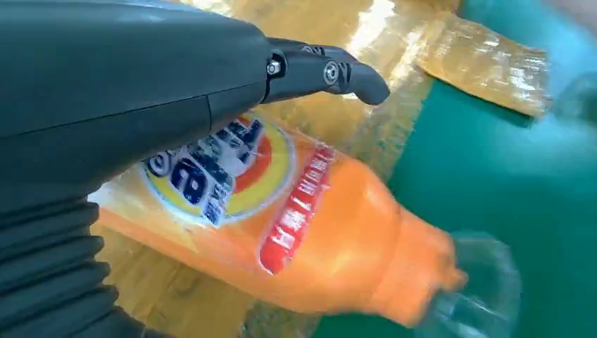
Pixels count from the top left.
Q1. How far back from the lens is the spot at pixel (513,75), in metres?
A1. The spot at pixel (513,75) sits about 0.257 metres away.

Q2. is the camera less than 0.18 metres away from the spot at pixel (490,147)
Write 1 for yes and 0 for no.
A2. 0

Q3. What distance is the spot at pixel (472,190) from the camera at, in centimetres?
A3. The spot at pixel (472,190) sits about 20.1 centimetres away.

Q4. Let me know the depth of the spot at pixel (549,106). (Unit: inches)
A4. Close to 9.7 inches.

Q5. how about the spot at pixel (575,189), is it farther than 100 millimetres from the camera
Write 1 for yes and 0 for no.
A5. 1

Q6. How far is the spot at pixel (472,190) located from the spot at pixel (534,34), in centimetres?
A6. It comes to 20.0 centimetres.

